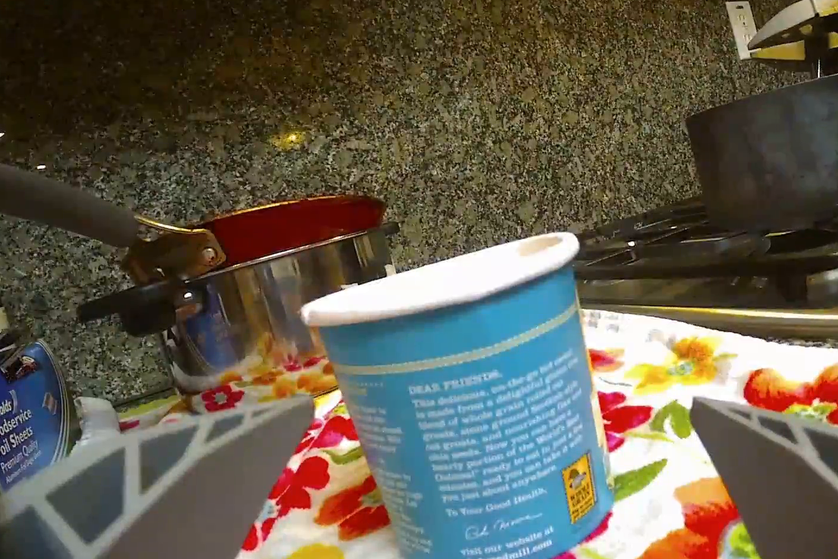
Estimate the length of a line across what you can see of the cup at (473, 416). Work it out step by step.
Real span ≈ 6.7 cm
Endpoints: (363, 448), (592, 384)
Span in pixels = √((592 - 363)² + (448 - 384)²) = 238 px
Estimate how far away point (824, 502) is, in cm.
7.3
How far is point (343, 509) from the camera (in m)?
0.216
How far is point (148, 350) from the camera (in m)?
0.587
